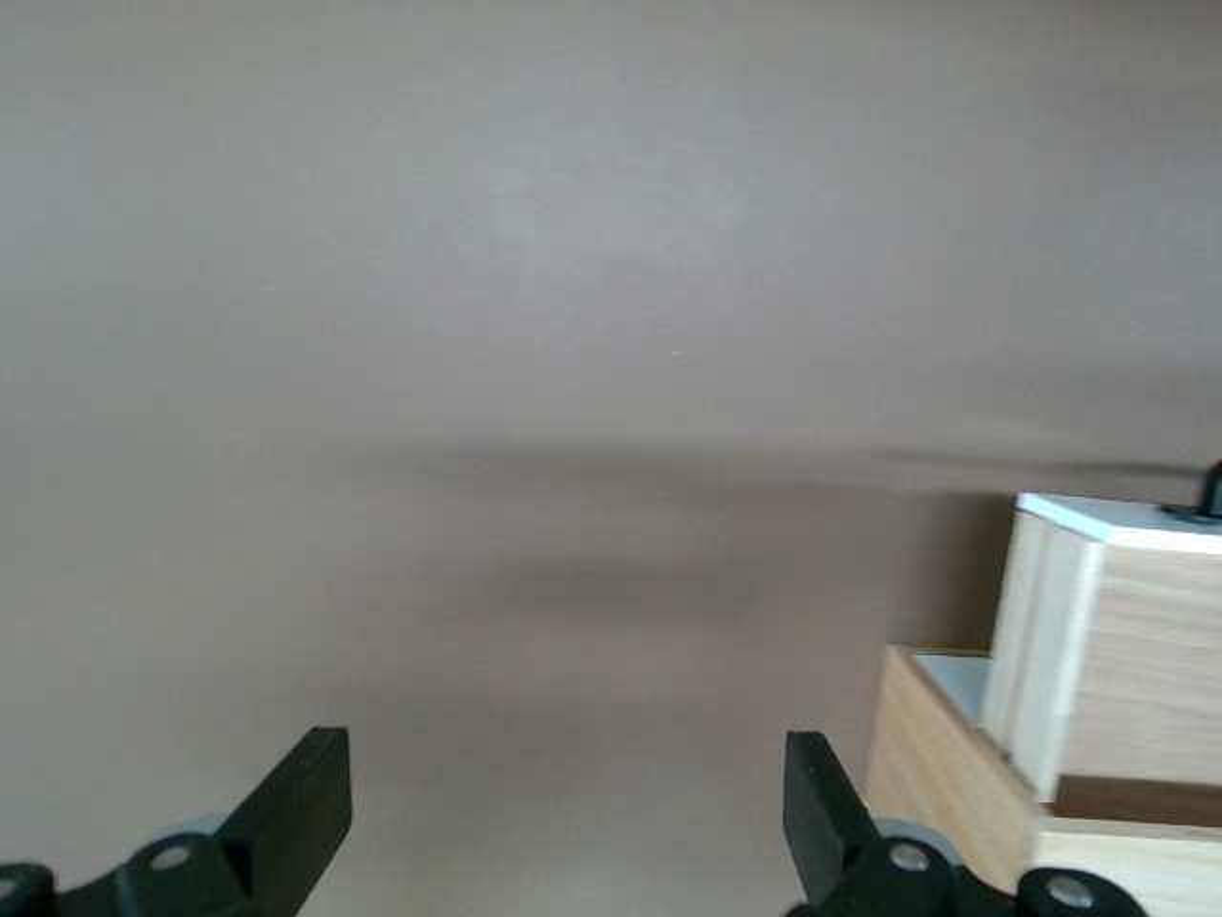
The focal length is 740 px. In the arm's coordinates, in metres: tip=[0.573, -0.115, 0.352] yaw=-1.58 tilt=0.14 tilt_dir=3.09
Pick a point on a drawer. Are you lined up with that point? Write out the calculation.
Drawer: at (1117, 639)
Where the gripper would land: (604, 439)
Gap right in the image ~ 0.259 m
Gap up in the image ~ -0.075 m
Image right, in the arm's axes = (cos(yaw), sin(yaw)) = (cos(-1.58), sin(-1.58)) = (-0.009, -1.000)
Image up, in the arm's axes = (-sin(yaw), cos(yaw)) = (1.000, -0.009)
Move = gap right * image right + gap up * image up = 0.259 * (-0.009, -1.000) + (-0.075) * (1.000, -0.009) = (-0.077, -0.258) m
New position = tip + move = (0.573, -0.115) + (-0.077, -0.258) = (0.496, -0.373) m
Distance to move = sqrt((-0.077)**2 + (-0.258)**2) = 0.269 m
Lined up (within 0.02 m)? 0.269 >= 0.02, so no
